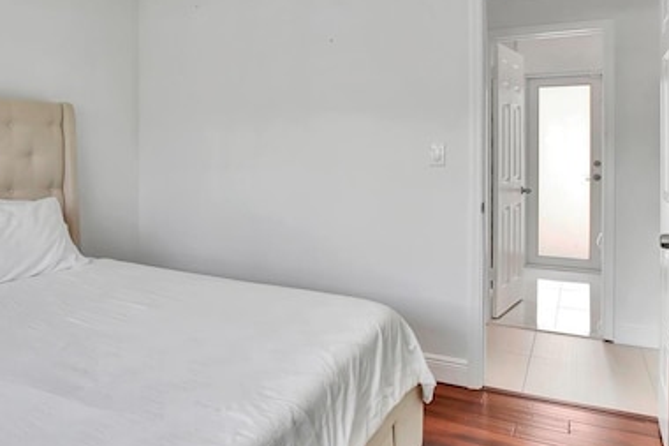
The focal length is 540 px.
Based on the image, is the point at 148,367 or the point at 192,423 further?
the point at 148,367

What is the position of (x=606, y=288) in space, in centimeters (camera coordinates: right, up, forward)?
(176, -40, 379)

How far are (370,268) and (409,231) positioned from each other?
312 mm

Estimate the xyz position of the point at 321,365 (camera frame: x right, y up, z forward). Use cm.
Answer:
(-4, -38, 153)

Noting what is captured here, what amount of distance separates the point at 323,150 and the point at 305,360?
70.6 inches

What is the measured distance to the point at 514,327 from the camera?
13.5ft

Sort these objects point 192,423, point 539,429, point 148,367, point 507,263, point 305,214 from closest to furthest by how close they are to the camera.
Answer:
point 192,423
point 148,367
point 539,429
point 305,214
point 507,263

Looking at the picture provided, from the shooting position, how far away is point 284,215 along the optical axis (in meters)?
3.30

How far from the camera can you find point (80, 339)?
164 centimetres

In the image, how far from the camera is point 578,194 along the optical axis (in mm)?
6023

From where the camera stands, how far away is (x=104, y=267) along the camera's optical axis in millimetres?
2555

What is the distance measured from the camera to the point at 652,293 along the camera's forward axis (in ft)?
12.2

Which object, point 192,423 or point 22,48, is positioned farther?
point 22,48

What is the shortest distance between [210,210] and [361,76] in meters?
1.32

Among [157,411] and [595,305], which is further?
[595,305]

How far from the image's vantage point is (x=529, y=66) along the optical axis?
5.81 m

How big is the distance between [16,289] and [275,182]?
1591 millimetres

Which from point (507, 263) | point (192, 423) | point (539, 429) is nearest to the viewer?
point (192, 423)

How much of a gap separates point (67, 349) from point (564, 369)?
2.75 meters

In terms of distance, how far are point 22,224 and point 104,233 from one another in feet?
3.60

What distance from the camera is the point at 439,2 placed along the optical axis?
9.18 ft

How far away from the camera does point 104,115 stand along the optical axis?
3.32 meters

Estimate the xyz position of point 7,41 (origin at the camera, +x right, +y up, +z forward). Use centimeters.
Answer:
(-174, 96, 264)
